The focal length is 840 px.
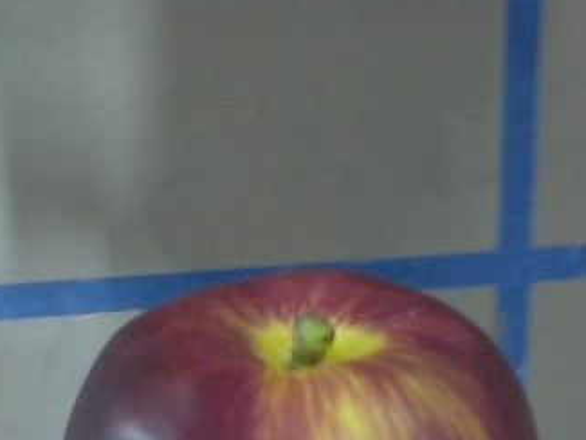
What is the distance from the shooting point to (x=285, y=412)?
11.8cm

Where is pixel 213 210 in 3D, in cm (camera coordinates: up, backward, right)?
(0.3, -23.6, -2.2)

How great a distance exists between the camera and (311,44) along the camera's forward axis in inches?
9.08

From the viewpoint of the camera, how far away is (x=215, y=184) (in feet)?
0.77

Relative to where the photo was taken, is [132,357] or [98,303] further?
[98,303]

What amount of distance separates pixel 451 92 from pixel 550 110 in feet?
0.10

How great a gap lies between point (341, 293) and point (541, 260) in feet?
0.45

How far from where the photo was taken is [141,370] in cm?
12.9

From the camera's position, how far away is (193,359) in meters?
0.13

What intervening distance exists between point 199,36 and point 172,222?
2.06 inches

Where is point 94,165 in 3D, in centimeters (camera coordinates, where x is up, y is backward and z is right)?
(1.5, -22.7, -5.5)

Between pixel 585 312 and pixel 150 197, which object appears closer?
pixel 150 197

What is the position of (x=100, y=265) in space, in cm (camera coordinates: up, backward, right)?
(-1.3, -23.3, -5.4)

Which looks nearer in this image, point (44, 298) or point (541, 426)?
point (44, 298)

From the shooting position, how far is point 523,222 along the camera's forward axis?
0.25 meters

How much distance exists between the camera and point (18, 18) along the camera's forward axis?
214 mm

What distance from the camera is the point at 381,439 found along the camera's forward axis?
0.12m

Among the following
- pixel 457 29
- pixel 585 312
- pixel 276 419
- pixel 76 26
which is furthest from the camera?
pixel 585 312

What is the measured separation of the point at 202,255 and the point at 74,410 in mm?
102

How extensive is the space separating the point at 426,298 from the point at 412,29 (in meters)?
0.11

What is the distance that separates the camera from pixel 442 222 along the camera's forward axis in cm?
24.9

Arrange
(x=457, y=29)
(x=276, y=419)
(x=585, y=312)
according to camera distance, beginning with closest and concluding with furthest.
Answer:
(x=276, y=419) < (x=457, y=29) < (x=585, y=312)

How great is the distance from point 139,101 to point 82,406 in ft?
0.36
